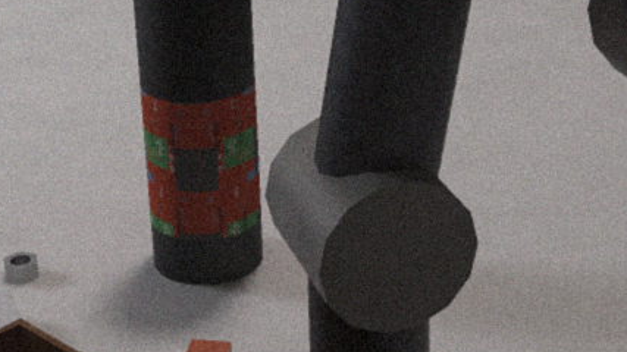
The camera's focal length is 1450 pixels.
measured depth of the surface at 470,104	143.8 cm.
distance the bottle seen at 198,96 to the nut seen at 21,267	20.9 cm.
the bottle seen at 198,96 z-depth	106.5 cm.
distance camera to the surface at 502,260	115.9 cm.
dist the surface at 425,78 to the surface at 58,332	42.3 cm.
